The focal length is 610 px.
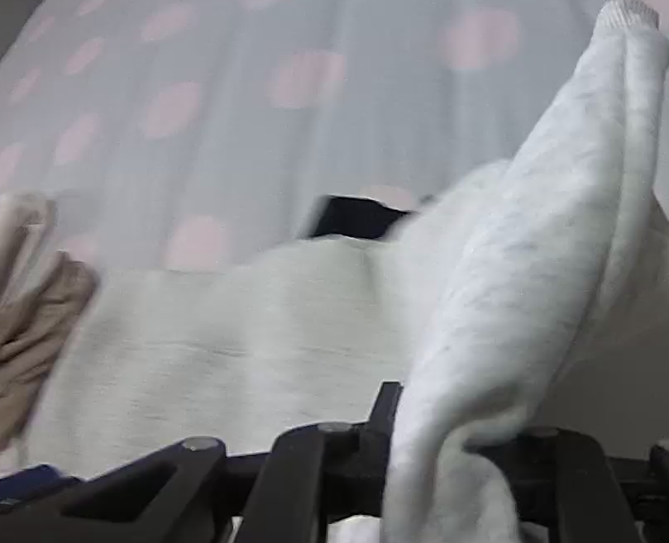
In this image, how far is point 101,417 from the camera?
0.439 meters

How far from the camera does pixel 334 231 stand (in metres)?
0.388

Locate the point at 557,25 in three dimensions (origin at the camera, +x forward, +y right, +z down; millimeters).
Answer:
(431, 169, -193)

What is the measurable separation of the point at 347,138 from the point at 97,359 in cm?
26.3

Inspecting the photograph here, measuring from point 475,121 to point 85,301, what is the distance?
0.348 metres

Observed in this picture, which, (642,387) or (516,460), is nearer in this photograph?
(516,460)

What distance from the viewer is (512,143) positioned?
39.5 centimetres

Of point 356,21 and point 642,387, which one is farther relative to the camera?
point 356,21

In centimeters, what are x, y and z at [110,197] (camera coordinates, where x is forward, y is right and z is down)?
(56.3, -21.7, -6.8)

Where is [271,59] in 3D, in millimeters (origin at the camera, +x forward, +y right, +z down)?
(560, -64, -199)

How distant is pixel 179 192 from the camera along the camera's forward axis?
520 millimetres

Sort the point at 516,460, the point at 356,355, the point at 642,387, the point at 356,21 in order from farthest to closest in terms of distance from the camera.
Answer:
the point at 356,21, the point at 356,355, the point at 642,387, the point at 516,460

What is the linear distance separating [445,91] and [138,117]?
335 millimetres

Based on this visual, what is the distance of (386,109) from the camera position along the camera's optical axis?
18.19 inches

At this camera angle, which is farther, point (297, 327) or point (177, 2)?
point (177, 2)

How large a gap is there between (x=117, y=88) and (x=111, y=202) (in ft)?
0.610

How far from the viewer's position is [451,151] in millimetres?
415

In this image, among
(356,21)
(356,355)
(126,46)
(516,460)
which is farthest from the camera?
(126,46)

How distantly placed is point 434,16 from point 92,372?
1.345 feet

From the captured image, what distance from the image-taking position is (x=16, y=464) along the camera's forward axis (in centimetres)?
45.3

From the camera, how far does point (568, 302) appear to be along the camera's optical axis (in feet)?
0.335

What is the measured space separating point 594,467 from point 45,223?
24.10 inches

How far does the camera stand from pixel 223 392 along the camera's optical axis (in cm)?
37.9
